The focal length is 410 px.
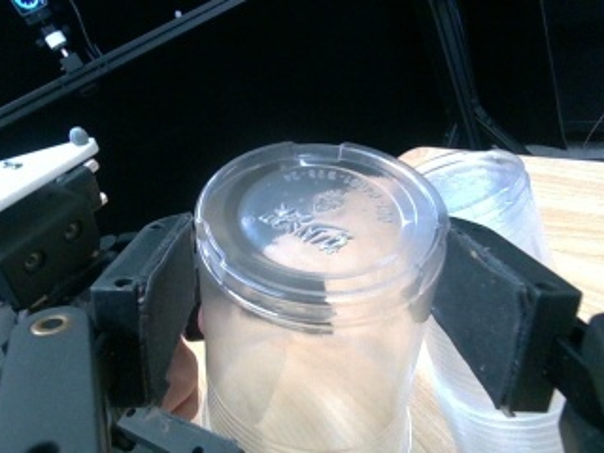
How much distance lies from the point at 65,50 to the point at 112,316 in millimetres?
1161

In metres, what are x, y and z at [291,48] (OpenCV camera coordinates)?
(-0.031, -0.509, 1.168)

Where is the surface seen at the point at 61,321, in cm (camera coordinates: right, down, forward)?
(-3.9, 1.6, 6.4)

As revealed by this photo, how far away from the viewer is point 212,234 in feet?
0.34

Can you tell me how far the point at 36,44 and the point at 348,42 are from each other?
84.9 centimetres

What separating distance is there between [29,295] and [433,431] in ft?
0.82

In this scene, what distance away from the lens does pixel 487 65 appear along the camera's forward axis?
1487mm

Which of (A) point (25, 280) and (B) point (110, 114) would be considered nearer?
(A) point (25, 280)

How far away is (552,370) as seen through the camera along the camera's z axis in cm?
7.3

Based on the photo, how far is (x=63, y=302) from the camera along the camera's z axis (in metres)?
0.16

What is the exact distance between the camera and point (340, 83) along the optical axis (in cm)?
126.5

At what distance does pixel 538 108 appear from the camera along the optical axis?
1488mm

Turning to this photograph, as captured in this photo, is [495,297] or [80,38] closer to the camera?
[495,297]

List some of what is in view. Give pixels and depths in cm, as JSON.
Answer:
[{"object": "cup", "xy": [321, 284], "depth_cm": 7.7}]

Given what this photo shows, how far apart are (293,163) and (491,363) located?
5.9 cm

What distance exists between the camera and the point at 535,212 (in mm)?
156

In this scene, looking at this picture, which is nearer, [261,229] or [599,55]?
[261,229]

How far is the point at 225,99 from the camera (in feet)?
3.63
